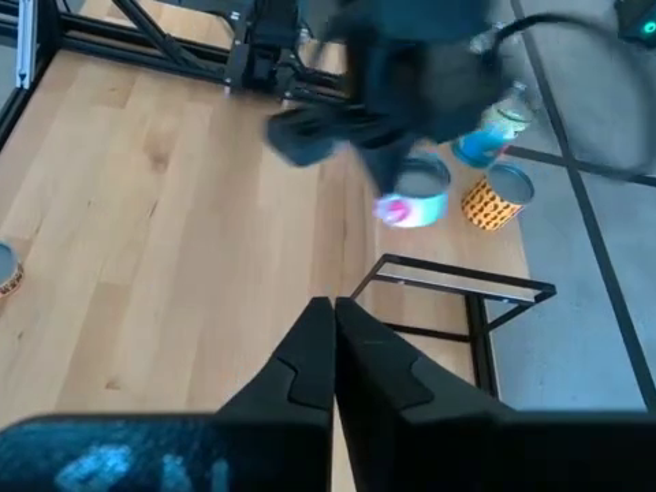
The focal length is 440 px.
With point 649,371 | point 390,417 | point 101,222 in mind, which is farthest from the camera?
point 649,371

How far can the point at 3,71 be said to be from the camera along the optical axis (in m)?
1.619

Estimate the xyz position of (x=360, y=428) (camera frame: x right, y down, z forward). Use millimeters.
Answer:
(5, 32, 79)

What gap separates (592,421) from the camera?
1.43 inches

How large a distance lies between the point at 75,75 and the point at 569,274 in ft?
6.406

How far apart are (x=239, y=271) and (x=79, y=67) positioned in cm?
46.7

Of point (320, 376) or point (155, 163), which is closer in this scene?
point (320, 376)

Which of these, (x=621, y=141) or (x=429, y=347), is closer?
(x=429, y=347)

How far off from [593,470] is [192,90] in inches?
32.20

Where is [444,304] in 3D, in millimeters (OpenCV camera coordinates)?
(173, 87, 683)

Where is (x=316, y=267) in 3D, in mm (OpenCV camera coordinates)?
(-19, 31, 652)

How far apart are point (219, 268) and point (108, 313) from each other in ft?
0.508

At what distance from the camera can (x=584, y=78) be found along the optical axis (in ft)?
9.237

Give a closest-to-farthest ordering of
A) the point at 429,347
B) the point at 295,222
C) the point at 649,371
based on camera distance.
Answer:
the point at 429,347, the point at 295,222, the point at 649,371

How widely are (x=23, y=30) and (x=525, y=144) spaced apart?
225.4 centimetres

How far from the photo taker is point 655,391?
1.788m

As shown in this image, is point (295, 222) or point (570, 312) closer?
point (295, 222)

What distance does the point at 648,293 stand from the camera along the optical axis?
203.9 cm

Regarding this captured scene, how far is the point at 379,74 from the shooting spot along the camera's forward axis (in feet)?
0.946

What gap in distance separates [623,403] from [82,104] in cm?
198.2

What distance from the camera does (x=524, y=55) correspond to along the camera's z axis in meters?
2.780

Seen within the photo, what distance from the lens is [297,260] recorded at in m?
0.648

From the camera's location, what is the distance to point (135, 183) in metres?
0.633
